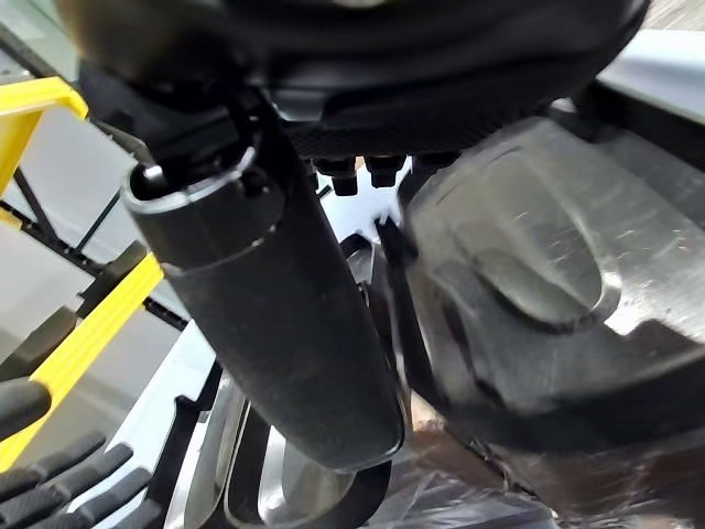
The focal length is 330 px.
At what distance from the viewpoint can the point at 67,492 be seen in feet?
0.695

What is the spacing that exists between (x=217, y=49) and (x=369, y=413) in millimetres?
80

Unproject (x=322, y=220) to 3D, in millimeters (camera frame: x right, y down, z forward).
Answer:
(-5, -11, 67)

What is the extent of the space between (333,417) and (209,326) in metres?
0.037

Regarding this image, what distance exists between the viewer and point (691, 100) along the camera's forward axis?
0.442 ft

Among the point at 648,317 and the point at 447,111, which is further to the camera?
the point at 648,317

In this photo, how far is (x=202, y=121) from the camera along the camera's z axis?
0.052 metres

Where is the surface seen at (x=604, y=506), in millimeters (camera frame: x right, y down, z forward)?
(97, 88, 125)

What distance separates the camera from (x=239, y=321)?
0.214ft

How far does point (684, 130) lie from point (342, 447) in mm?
181

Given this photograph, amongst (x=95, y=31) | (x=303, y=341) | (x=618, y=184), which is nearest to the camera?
(x=95, y=31)

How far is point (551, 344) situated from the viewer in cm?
12.7

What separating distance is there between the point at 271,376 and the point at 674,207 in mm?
155

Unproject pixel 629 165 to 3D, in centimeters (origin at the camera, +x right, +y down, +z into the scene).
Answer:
(12.7, -4.8, 15.1)

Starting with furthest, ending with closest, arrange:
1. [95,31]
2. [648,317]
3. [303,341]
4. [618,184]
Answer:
[618,184]
[648,317]
[303,341]
[95,31]

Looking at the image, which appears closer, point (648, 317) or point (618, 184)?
point (648, 317)

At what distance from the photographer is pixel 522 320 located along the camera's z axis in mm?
142

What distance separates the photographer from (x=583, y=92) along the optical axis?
0.192 m

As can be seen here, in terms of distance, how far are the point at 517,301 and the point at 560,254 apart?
28 mm

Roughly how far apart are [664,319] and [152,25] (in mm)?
146

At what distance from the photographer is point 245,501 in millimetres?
232

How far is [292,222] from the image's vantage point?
60 millimetres

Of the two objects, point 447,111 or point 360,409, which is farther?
point 360,409
